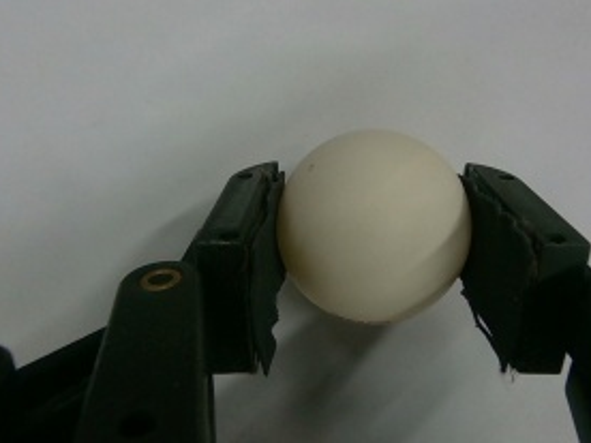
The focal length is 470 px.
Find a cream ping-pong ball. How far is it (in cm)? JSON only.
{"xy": [373, 212], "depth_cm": 7.2}
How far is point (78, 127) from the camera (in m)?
0.131
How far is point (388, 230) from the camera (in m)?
0.072
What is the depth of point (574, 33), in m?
0.166
